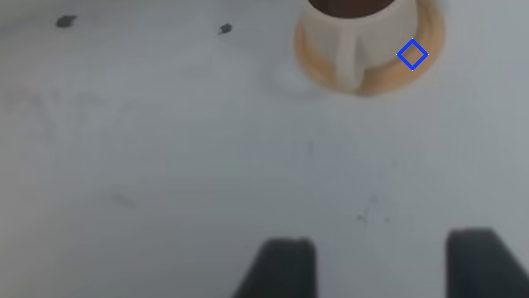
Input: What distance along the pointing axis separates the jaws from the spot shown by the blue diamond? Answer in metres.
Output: 0.308m
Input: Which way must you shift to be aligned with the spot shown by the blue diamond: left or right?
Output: Right
